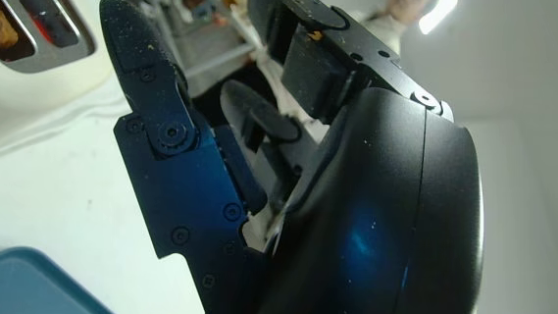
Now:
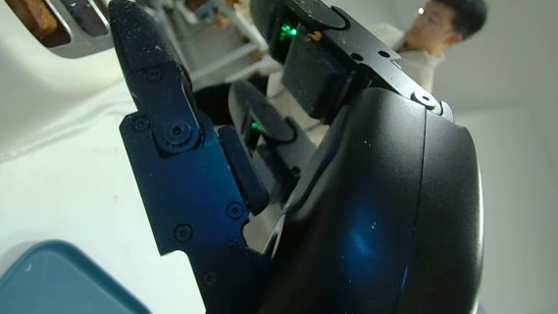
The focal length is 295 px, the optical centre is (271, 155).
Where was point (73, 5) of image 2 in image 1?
[43, 13]
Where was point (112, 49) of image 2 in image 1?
[80, 60]
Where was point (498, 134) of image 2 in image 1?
[488, 145]
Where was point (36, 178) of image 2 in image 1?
[6, 182]
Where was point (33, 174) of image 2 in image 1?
[3, 178]
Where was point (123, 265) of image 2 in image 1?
[94, 272]
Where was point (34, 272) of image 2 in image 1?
out of view
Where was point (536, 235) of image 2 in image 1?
[521, 246]
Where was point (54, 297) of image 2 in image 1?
[18, 305]
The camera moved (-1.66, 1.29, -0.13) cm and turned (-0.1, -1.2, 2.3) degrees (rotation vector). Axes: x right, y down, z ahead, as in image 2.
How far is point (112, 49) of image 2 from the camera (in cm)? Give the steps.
Same point in image 1: (80, 60)
Lens distortion: small
Without the rotation = (80, 60) rotated by (0.1, 1.2, -2.3) degrees = (85, 68)
Parallax in x = 85 - 112 = -27 px
Pixels from centre = 85 - 271 = -186 px
Depth = (focal length · move right - pixels from centre · move ahead) / parallax = (295 · (-1.66) - (-186) · (-0.13)) / (-27) = (-489.7 - 24.18) / (-27) = -513.88 / (-27) = 19.0 cm
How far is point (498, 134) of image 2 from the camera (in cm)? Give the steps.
Same point in image 1: (488, 145)
Lens distortion: small
Without the rotation = (488, 145) rotated by (0.1, 1.2, -2.3) degrees = (497, 135)
Parallax in x = 497 - 498 = -1 px, too small to triangulate
Estimated depth ≈ 302.0 cm
